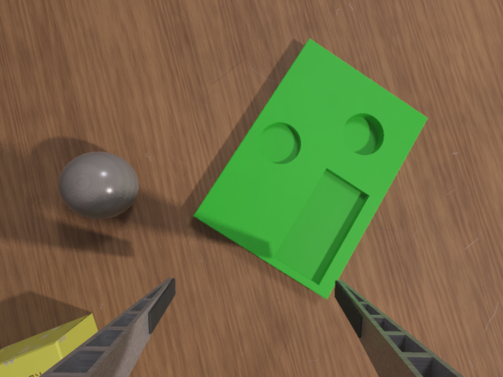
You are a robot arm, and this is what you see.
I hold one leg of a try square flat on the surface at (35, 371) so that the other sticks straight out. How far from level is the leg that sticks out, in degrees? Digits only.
90
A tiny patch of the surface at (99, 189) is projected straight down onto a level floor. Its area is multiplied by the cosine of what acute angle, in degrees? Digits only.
25
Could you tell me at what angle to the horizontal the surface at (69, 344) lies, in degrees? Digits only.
90
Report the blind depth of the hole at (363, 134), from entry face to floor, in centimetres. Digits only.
0.7
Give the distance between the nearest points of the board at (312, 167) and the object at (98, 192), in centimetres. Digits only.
3.6
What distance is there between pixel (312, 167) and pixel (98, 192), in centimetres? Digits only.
13.0
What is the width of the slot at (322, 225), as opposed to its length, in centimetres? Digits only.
3.6
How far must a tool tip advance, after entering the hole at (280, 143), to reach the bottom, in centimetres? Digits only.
0.4
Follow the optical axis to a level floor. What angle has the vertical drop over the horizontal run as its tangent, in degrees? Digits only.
83
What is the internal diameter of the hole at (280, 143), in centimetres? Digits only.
3.0
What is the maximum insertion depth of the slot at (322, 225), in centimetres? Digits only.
0.4
